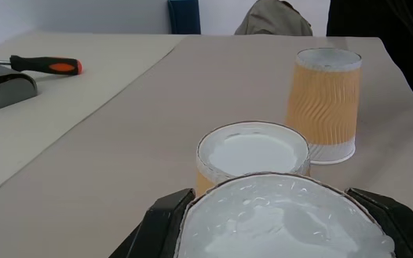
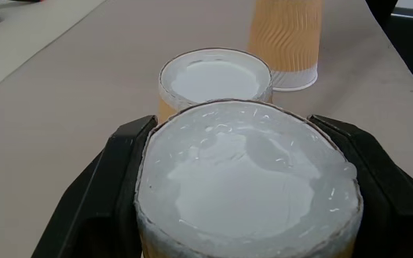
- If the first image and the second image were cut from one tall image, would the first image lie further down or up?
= up
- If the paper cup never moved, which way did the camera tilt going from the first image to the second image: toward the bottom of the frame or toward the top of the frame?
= toward the bottom of the frame
